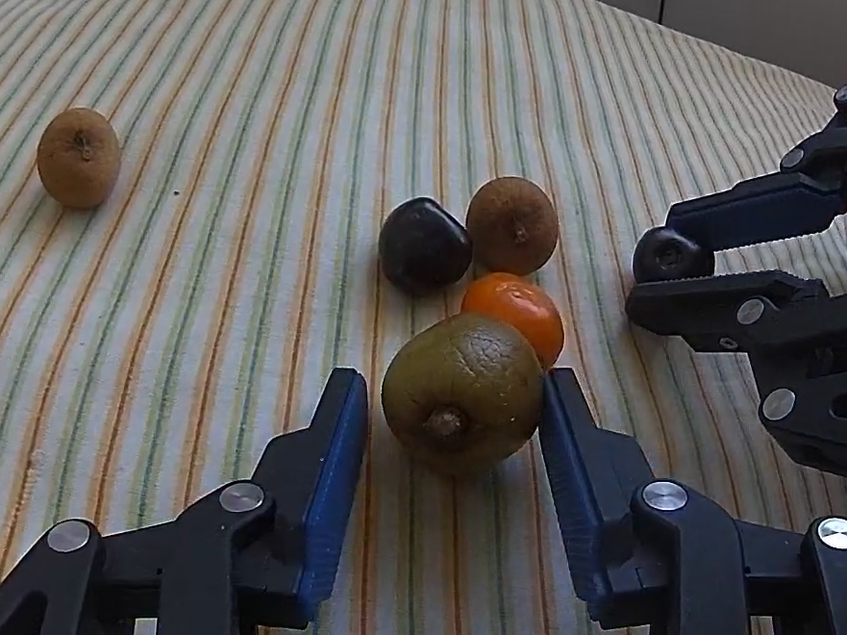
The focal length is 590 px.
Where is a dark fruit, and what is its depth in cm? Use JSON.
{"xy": [422, 243], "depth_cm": 14.3}
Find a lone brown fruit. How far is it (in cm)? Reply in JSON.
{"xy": [81, 157], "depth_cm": 12.9}
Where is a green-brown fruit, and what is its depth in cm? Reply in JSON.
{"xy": [465, 397], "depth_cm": 10.4}
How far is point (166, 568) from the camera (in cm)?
5.9
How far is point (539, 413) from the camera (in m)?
0.111
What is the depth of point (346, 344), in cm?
13.5
